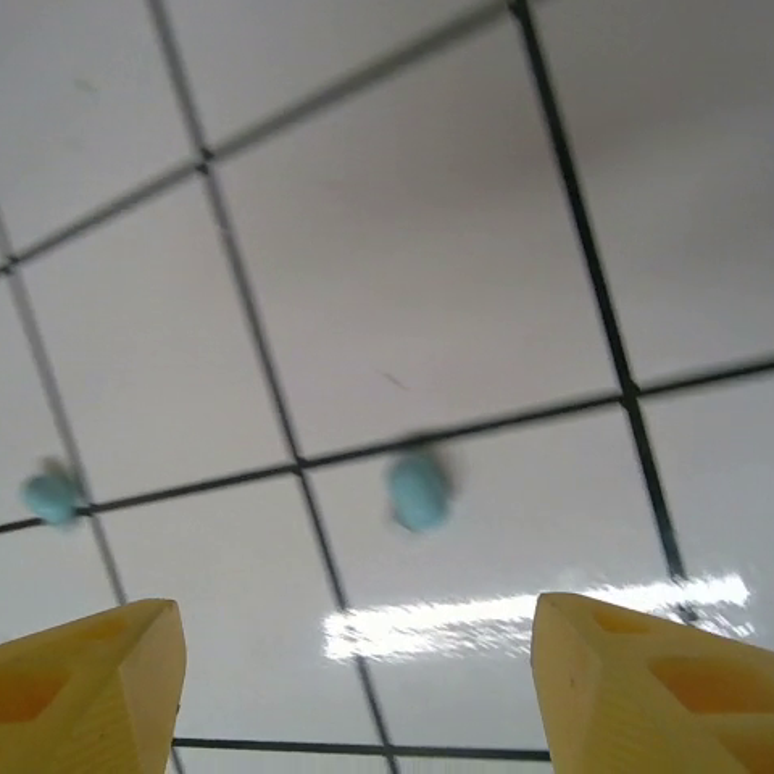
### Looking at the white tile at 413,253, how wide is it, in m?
0.092 m

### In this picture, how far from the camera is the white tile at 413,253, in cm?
17.5 cm

